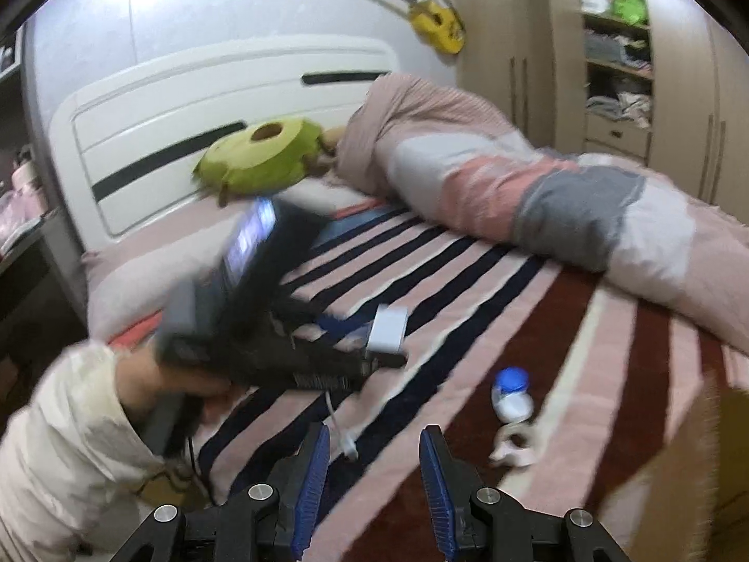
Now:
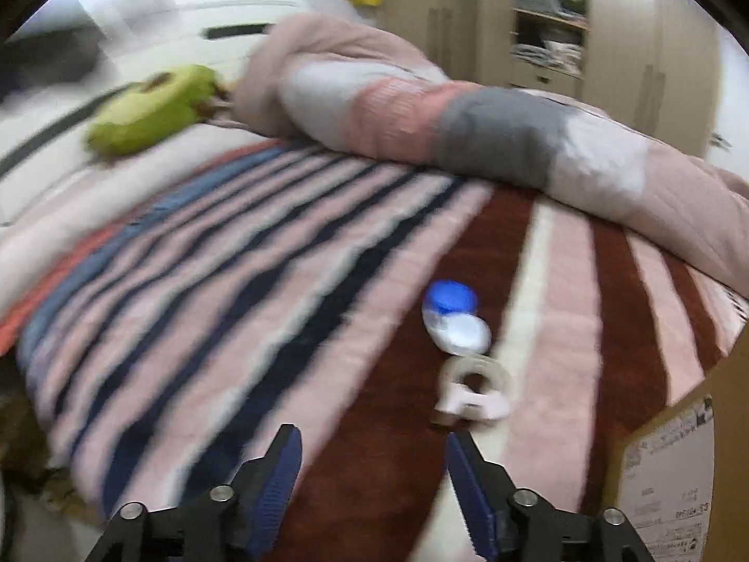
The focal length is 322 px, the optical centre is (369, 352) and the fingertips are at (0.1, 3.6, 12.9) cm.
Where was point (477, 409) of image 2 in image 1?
[514, 457]
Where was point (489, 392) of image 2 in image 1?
[525, 447]
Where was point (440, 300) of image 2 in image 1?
[505, 381]
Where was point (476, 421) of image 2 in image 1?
[513, 467]
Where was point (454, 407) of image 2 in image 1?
[500, 456]
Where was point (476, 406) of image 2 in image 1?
[514, 456]
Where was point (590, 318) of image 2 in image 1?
[611, 400]
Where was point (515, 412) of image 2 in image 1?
[540, 463]
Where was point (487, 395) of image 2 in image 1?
[523, 449]
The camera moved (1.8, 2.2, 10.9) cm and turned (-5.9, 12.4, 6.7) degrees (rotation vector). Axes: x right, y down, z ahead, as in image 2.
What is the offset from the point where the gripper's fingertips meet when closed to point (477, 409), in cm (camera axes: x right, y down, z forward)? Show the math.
Match in image 1: (514, 457)
Lens distortion: too large to triangulate
Depth by eye ~ 17.0 cm
Right of the camera ~ 6.0 cm
Down from the camera ~ 3.2 cm
Offset = (right, down, depth) - fingertips = (6.0, 3.2, 17.0) - (0.1, 3.6, 12.9) = (5.9, -0.4, 4.1) cm
Would the fingertips close on that exact spot? no
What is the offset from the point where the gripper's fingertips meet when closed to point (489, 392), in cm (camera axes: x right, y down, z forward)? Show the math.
Match in image 1: (525, 447)
Lens distortion: too large to triangulate
Depth by eye ~ 17.5 cm
Right of the camera ~ 6.9 cm
Down from the camera ~ 2.3 cm
Offset = (right, down, depth) - fingertips = (6.9, 2.3, 17.5) - (0.1, 3.6, 12.9) = (6.8, -1.3, 4.6) cm
Would the fingertips close on that exact spot? no
